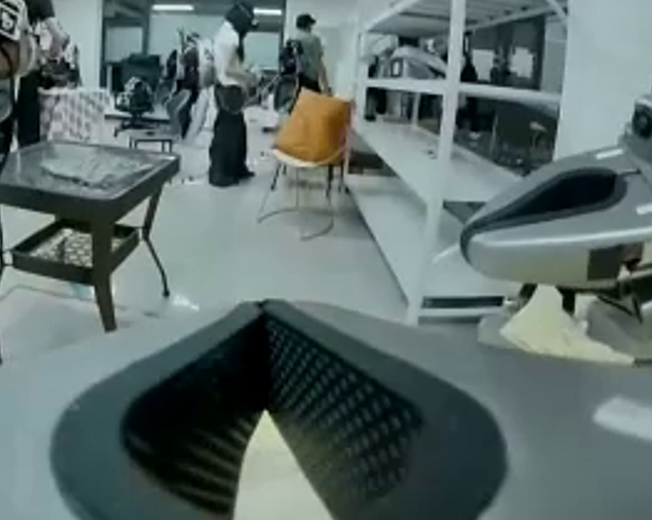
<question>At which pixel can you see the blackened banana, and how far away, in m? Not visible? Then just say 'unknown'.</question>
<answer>unknown</answer>
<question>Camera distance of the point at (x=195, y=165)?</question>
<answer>3.63 m</answer>
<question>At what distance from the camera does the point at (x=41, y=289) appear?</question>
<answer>1.47 m</answer>
